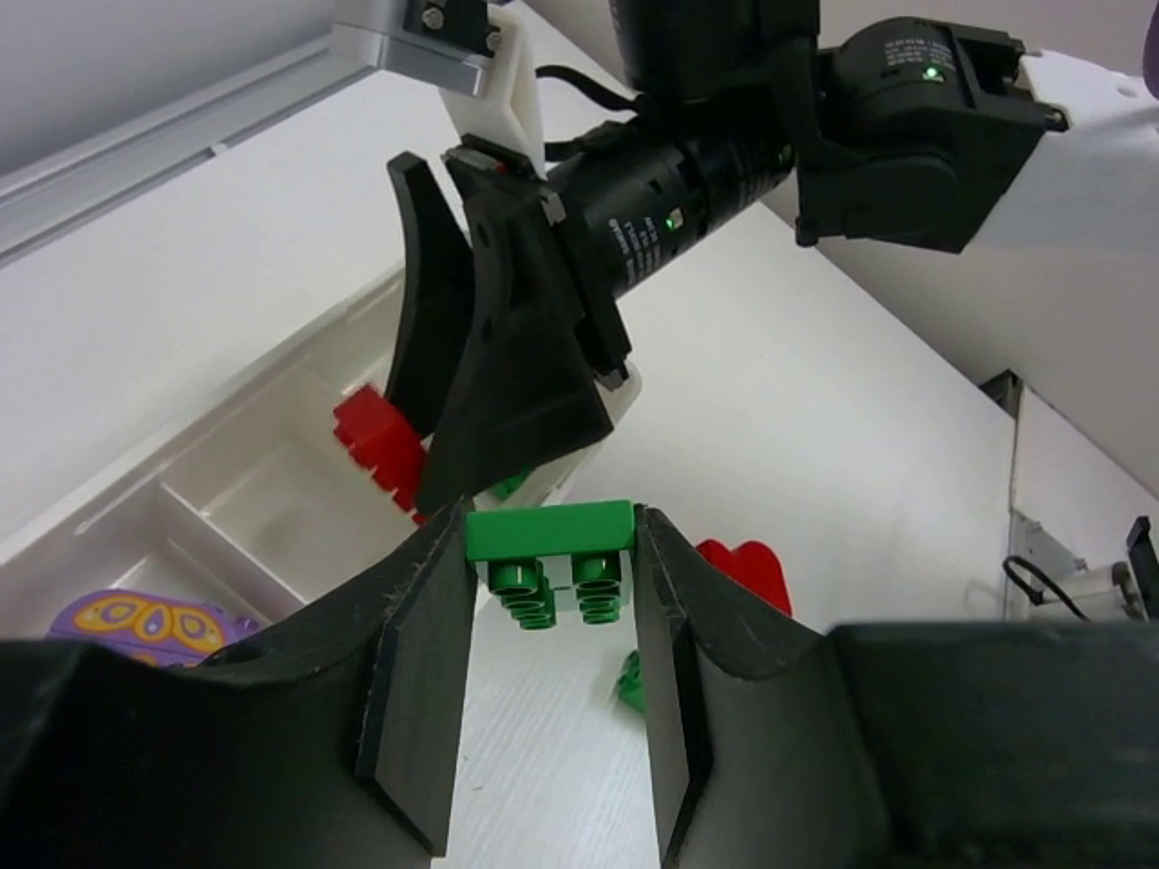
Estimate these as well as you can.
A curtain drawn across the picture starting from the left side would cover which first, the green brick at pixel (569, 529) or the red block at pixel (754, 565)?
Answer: The green brick.
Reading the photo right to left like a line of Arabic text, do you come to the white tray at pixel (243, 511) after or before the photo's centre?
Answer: After.
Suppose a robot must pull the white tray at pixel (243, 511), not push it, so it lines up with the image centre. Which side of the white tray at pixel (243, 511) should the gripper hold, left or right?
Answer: Right.
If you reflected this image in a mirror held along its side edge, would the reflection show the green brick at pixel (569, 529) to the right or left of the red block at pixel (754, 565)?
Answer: Right.
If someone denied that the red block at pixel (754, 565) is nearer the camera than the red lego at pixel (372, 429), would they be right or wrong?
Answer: Right.
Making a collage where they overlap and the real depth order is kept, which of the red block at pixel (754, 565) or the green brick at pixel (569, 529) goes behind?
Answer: The red block.
